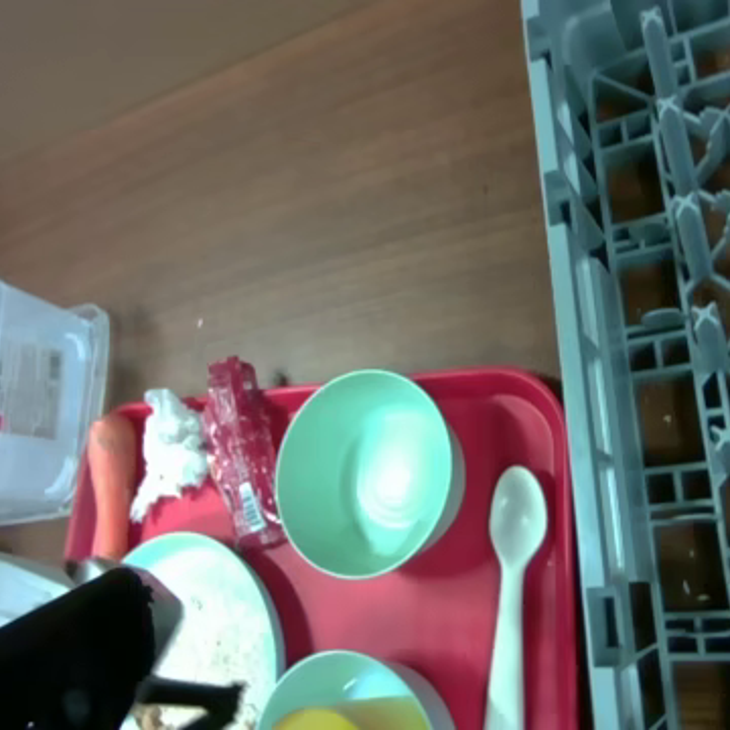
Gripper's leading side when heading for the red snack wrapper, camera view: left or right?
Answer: left
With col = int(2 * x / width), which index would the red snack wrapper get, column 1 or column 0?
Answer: column 0
